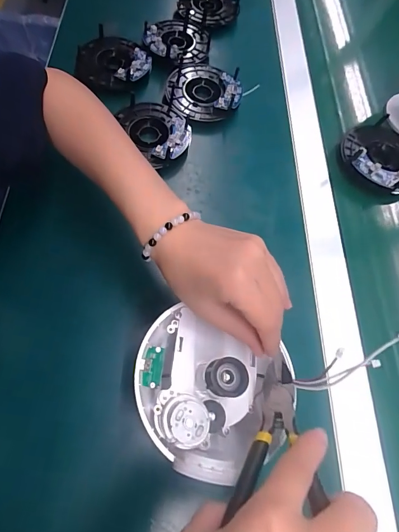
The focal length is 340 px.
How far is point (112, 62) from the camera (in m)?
0.47
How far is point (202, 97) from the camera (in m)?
0.46
